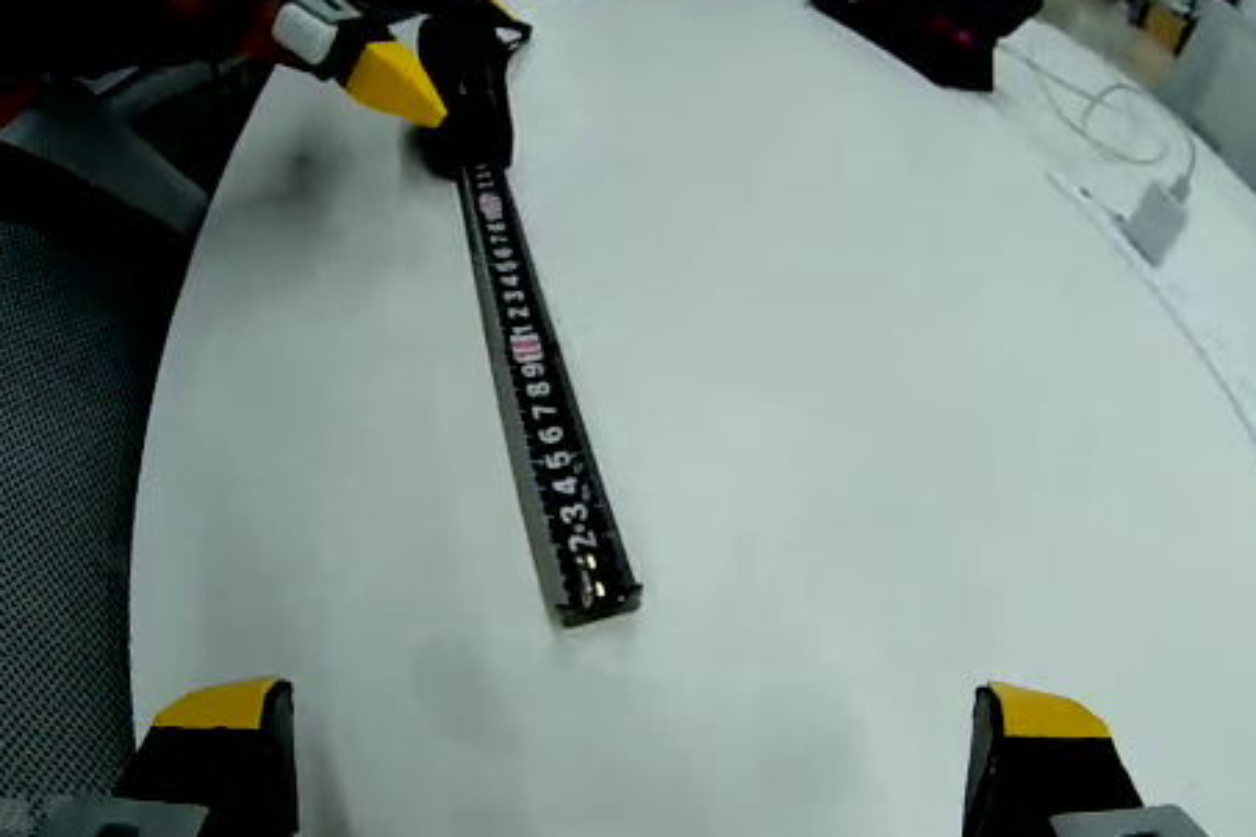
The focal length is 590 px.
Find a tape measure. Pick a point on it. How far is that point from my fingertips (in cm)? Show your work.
Where the fingertips would meet: pixel (649, 672), depth ≈ 12.5 cm
Tape measure: pixel (575, 539), depth ≈ 17.5 cm
Forward = object depth - fingertip depth = 17.5 - 12.5 = 5.0 cm
Right of the fingertips ≈ -2.1 cm
Down from the fingertips ≈ -2.1 cm
Total distance = sqrt(forward^2 + right^2 + down^2) = sqrt(5.0^2 + (-2.1)^2 + (-2.1)^2) = 5.8 cm
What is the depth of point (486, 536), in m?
0.188
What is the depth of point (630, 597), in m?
0.167
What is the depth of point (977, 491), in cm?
19.1
